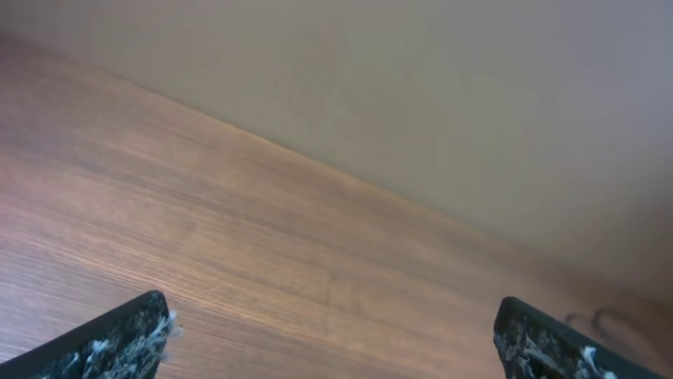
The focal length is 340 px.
1. Tell me which of the spot at [33, 259] and the spot at [325, 172] is more distant from the lens.
the spot at [325, 172]
2. Is the spot at [227, 221] more distant from the camera than 80 cm? (yes/no)
no
3. How much distance lies between the spot at [325, 172] and the spot at [420, 163], point to point?
approximately 18.5 cm
4. Would the spot at [421, 46] be more than 100 cm from the camera in this shot? (yes/no)
no
5. Of the spot at [403, 314] and the spot at [420, 163], which sits deeper in the scene?
the spot at [420, 163]
